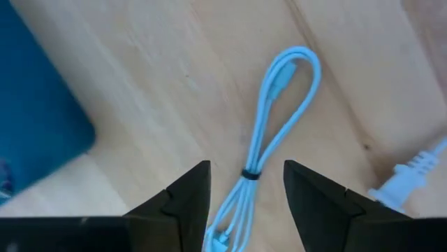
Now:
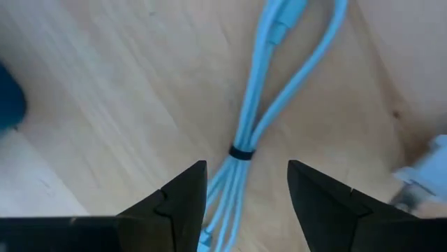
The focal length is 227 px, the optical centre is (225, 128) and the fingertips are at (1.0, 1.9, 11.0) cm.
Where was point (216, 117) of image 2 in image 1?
[232, 148]
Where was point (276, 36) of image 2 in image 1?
[273, 94]
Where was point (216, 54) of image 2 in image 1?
[232, 105]
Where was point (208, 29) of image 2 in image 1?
[226, 88]
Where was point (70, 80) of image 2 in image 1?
[129, 120]
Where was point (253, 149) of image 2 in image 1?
[259, 172]
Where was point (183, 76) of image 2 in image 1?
[209, 119]
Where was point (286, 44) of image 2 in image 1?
[280, 100]
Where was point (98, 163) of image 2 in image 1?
[146, 181]
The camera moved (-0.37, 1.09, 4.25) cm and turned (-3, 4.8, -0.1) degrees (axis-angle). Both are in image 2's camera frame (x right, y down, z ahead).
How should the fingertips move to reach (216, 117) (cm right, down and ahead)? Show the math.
Match in image 1: (232, 148)
Lens distortion: small
Without the rotation = (232, 148) rotated by (3, -4.8, 0.1) degrees = (213, 136)
Parallax in y = 136 − 117 = 19 px
Pixels from centre = 136 − 128 = 8 px
Depth = (focal length × move down − pixels from centre × move ahead) ÷ parallax = (227 × 1.09 − 8 × 4.25) ÷ 19 = (247.43 − 34) ÷ 19 = 213.43 ÷ 19 = 11.2 cm
Right of the camera = (x − centre x) × depth ÷ focal length = (216 − 225) × 11.2 ÷ 227 = -0.4 cm
Down from the camera = (y − centre y) × depth ÷ focal length = (117 − 128) × 11.2 ÷ 227 = -0.5 cm
From the fingertips = (right, down, depth) − fingertips = (-0.4, -0.5, 11.2) − (1.0, 1.9, 11.0) = (-1.4, -2.4, 0.2) cm
Would closing now pinch that exact spot? no
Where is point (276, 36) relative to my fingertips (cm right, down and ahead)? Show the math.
Match in image 1: (273, 94)
Lens distortion: small
Without the rotation = (273, 94) rotated by (3, -4.8, 0.1) degrees = (254, 82)
Parallax in y = 82 − 36 = 46 px
Pixels from centre = 82 − 128 = -46 px
Depth = (focal length × move down − pixels from centre × move ahead) ÷ parallax = (227 × 1.09 − (-46) × 4.25) ÷ 46 = (247.43 − (-195.5)) ÷ 46 = 442.93 ÷ 46 = 9.6 cm
Right of the camera = (x − centre x) × depth ÷ focal length = (276 − 225) × 9.6 ÷ 227 = 2.2 cm
Down from the camera = (y − centre y) × depth ÷ focal length = (36 − 128) × 9.6 ÷ 227 = -3.9 cm
From the fingertips = (right, down, depth) − fingertips = (2.2, -3.9, 9.6) − (1.0, 1.9, 11.0) = (1.2, -5.8, -1.4) cm
Would closing now pinch that exact spot? no
